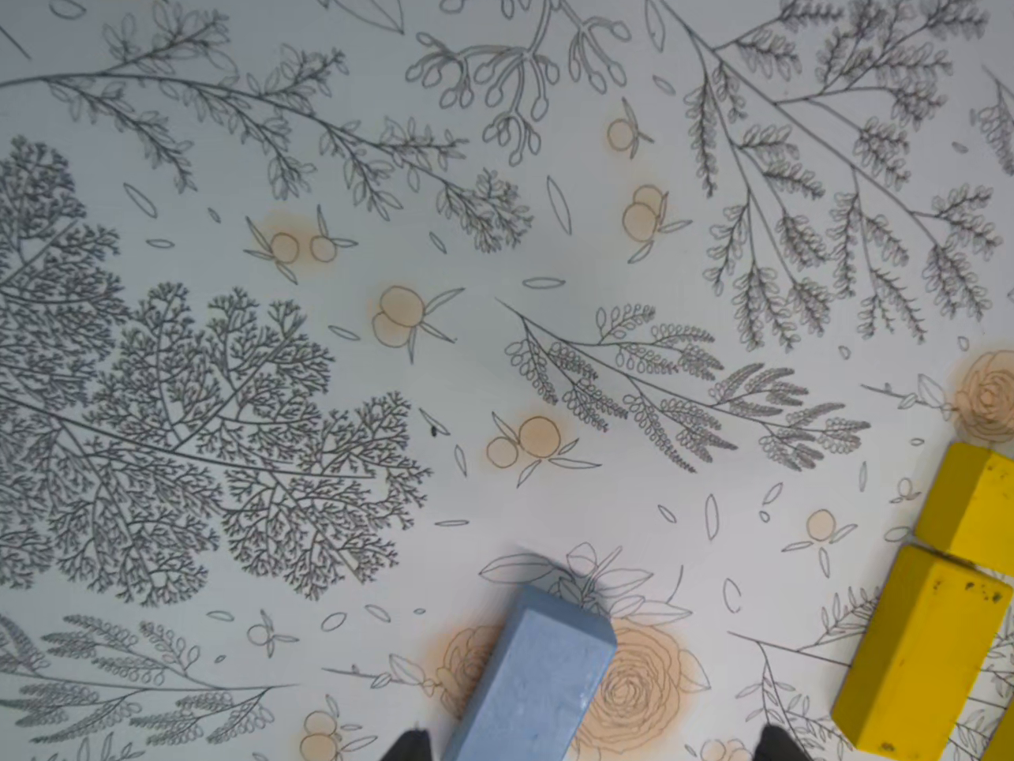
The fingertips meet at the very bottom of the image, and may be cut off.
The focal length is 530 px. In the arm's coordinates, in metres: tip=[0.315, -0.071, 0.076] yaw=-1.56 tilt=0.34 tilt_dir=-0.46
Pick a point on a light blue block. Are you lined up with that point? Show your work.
Light blue block: at (528, 707)
Going straight down, the gripper lands at: (555, 622)
Error right in the image ≈ -0.008 m
Error up in the image ≈ -0.023 m
Image right, in the arm's axes = (cos(yaw), sin(yaw)) = (cos(-1.56), sin(-1.56)) = (0.011, -1.000)
Image up, in the arm's axes = (-sin(yaw), cos(yaw)) = (1.000, 0.011)
Move = error right × image right + error up × image up = -0.008 × (0.011, -1.000) + (-0.023) × (1.000, 0.011) = (-0.023, 0.008) m
New position = tip + move = (0.315, -0.071) + (-0.023, 0.008) = (0.292, -0.063) m
Length of the move = √((-0.023)² + 0.008²) = 0.024 m
Lined up (within 0.02 m)? 0.024 ≥ 0.02, so no
